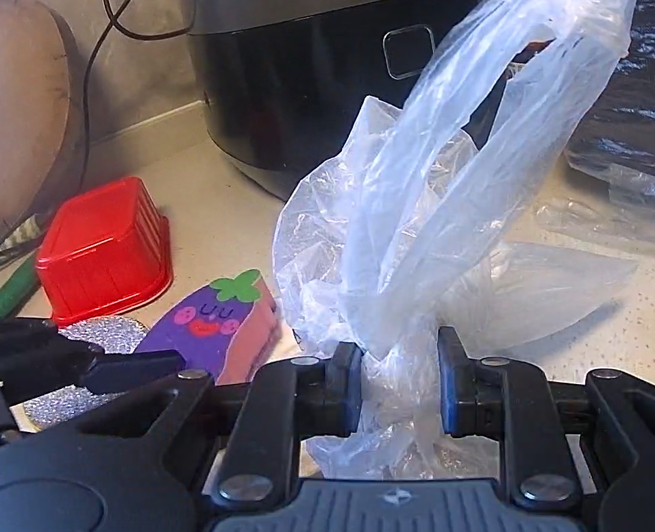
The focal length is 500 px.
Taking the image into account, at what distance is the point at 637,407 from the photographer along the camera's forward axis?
0.07 meters

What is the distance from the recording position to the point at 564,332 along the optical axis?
24.6 centimetres

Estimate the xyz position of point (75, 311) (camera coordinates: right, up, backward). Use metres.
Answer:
(-0.203, -0.040, -0.373)

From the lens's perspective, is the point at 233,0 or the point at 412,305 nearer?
the point at 412,305

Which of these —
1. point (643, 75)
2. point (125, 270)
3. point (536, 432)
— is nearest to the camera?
point (536, 432)

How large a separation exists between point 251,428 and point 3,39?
622 mm

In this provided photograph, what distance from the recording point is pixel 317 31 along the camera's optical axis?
1.173 feet

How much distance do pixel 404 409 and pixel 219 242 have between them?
1.143 ft

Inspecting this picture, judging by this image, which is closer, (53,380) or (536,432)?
(536,432)

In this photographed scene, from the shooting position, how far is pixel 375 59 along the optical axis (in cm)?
37.3

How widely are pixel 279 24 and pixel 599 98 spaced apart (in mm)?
243

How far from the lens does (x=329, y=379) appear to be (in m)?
0.10

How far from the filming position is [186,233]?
1.559 feet

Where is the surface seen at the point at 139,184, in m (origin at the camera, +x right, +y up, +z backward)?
(-0.180, 0.073, -0.456)

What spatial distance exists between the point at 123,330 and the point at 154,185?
327 mm

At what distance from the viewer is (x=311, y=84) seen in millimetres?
379

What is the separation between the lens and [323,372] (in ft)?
0.34
